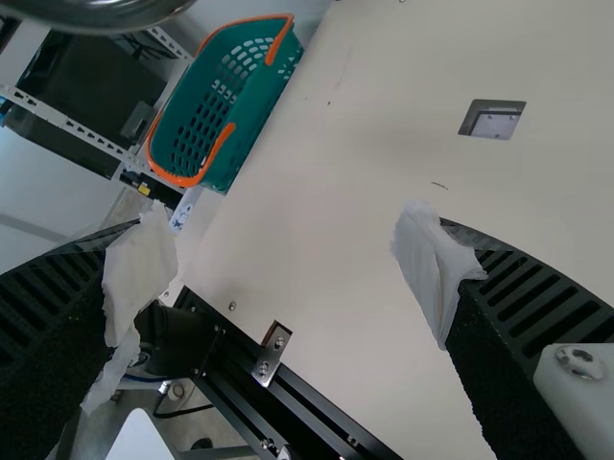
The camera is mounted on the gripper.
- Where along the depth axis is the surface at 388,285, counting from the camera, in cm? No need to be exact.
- 44cm or so.
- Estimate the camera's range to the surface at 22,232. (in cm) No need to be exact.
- It's roughly 219cm from the lens.
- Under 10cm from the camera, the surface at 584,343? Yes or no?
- Yes
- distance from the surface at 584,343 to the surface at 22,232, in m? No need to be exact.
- Just about 2.74m.
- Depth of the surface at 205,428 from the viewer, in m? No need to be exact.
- Maybe 1.39m.
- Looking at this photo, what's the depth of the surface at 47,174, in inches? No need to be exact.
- Roughly 88in.
